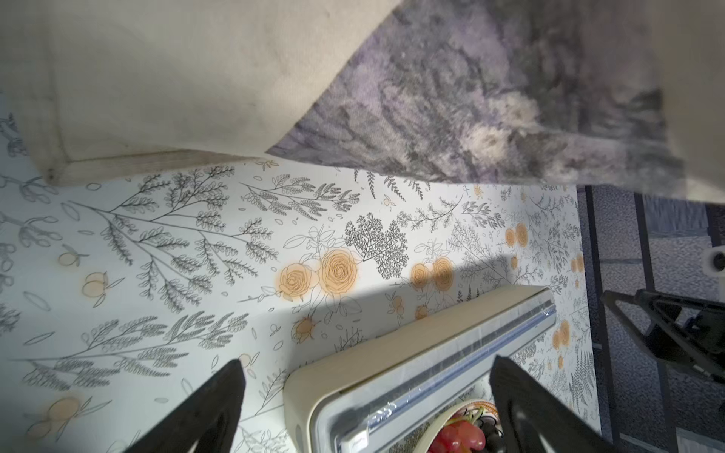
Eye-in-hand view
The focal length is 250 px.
Going straight from the surface at (553, 196) to the surface at (622, 201) covers two hundred fifteen millimetres.
As for the surface at (239, 229) and the surface at (553, 196), the farther away is the surface at (553, 196).
Looking through the camera, the surface at (254, 24) is about eighty-four millimetres away.
The surface at (270, 436) has a depth from the camera of one hundred ninety-five millimetres.
The surface at (173, 205) and the surface at (239, 229) are forty-four millimetres apart.
